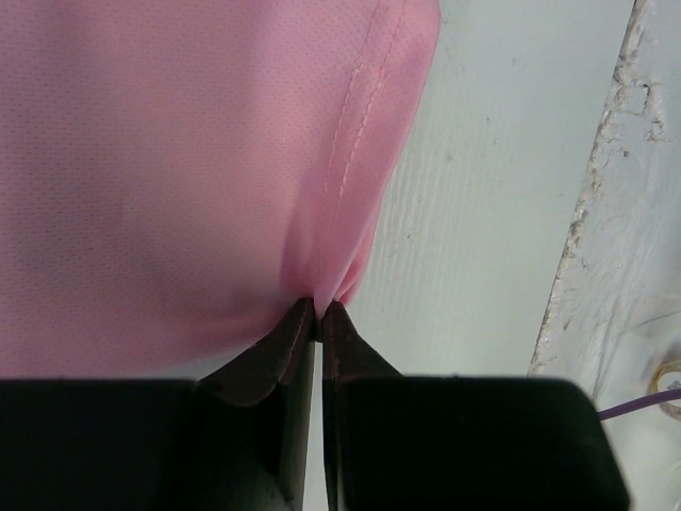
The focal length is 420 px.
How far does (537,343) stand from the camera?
0.843 feet

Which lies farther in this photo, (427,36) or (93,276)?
(427,36)

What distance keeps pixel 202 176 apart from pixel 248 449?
0.086 meters

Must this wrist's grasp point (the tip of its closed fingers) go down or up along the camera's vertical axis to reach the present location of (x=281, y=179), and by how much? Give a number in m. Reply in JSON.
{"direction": "up", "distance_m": 0.043}

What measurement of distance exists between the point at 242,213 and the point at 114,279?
0.041 metres

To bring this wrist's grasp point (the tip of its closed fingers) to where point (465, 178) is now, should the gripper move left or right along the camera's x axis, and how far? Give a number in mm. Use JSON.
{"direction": "right", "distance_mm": 60}

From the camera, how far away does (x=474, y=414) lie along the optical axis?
0.109ft

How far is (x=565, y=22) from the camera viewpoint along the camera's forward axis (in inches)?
6.99

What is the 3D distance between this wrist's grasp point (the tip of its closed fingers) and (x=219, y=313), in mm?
35

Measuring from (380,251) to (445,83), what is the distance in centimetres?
6.7

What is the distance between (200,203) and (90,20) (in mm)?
50

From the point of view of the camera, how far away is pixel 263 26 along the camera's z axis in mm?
116

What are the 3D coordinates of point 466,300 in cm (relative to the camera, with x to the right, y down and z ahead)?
(6.4, 1.9, 20.3)

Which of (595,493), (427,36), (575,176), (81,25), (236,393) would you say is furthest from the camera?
(575,176)

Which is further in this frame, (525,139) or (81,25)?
(525,139)

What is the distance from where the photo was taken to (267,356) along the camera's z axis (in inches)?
3.66

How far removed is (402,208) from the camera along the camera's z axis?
0.532 ft

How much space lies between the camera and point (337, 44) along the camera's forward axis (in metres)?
0.128

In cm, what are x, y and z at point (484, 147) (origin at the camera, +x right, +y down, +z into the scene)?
(6.3, -4.9, 17.6)

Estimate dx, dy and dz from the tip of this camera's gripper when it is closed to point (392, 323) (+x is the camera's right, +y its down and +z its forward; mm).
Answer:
(30, 9, 30)

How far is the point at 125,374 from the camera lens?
0.130 metres

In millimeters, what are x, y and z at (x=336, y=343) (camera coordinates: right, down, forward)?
(0, 20, 100)

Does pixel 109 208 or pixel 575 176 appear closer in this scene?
pixel 109 208

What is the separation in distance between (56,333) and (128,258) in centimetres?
2.9

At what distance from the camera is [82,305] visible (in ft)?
0.384

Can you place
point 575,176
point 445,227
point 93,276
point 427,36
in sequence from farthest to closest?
point 575,176, point 445,227, point 427,36, point 93,276

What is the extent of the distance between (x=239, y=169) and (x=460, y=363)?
15.4 cm
